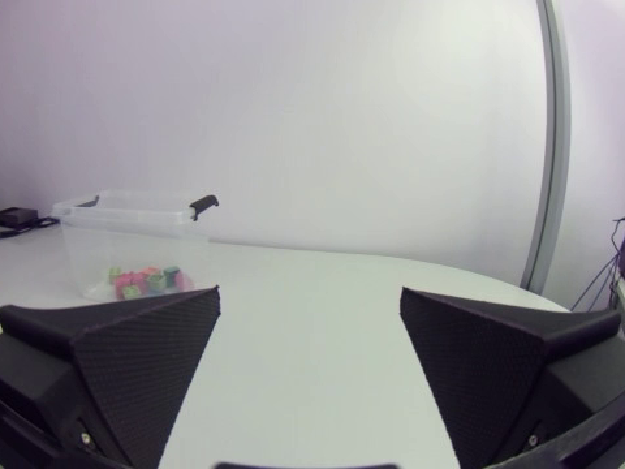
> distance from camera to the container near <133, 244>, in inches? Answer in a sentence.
Its depth is about 15.5 inches.
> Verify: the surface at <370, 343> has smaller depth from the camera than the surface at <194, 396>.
No
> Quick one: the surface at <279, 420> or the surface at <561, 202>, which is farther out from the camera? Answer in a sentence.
The surface at <561, 202> is further.
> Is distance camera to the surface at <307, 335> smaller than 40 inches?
Yes
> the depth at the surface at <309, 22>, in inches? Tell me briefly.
About 24.9 inches.
